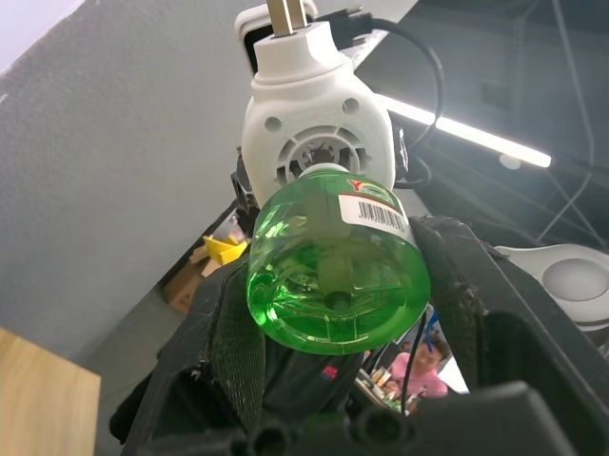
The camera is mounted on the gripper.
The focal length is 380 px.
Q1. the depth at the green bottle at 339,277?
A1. 9 centimetres.

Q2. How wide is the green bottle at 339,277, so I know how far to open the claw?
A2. 4 centimetres.

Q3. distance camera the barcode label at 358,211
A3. 9 centimetres.

